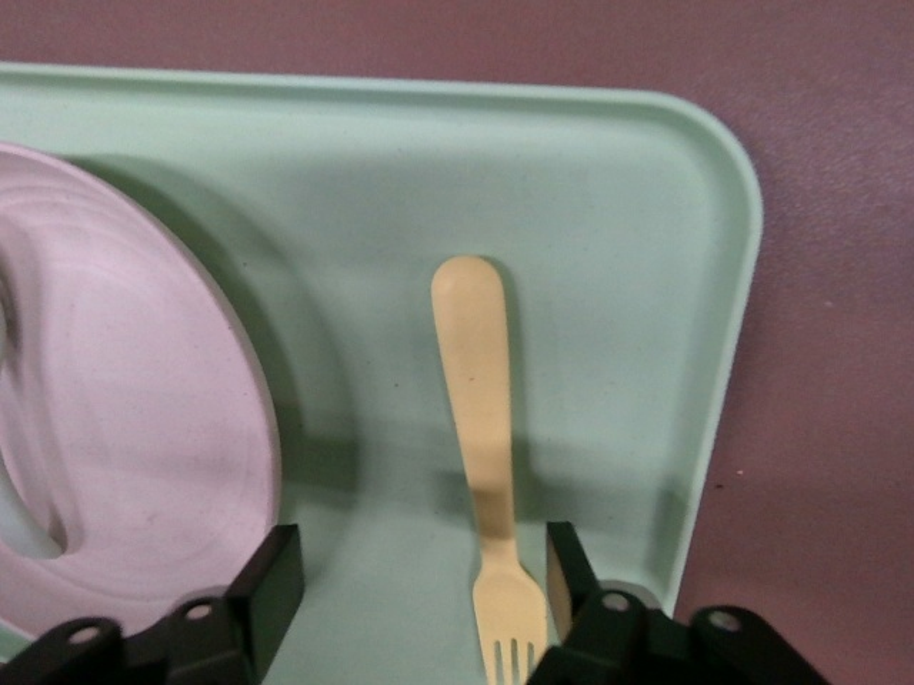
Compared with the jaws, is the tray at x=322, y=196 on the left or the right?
left

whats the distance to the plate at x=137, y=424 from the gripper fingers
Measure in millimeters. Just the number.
131

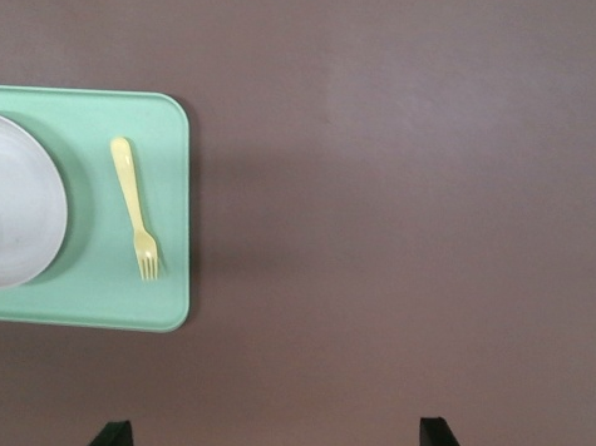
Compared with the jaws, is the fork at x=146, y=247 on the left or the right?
left

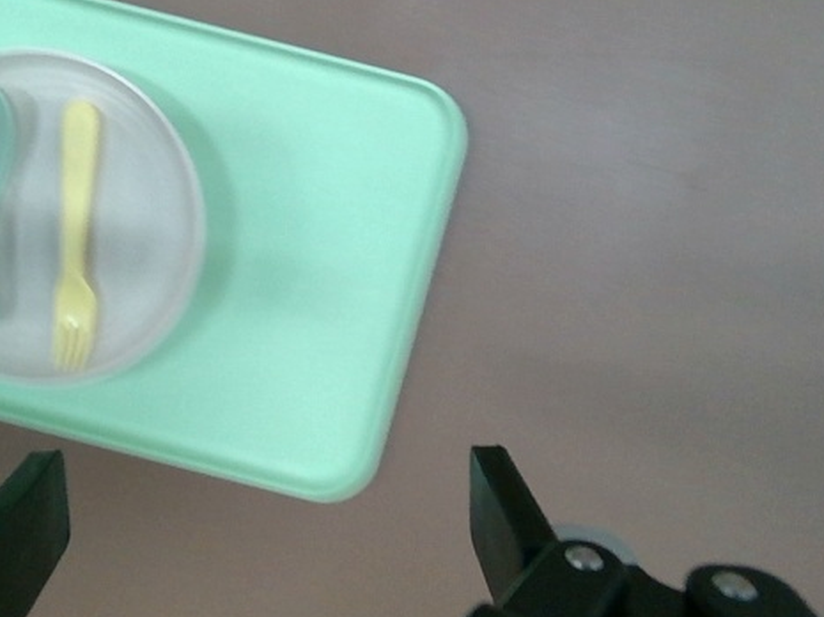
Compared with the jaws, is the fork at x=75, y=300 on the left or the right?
left

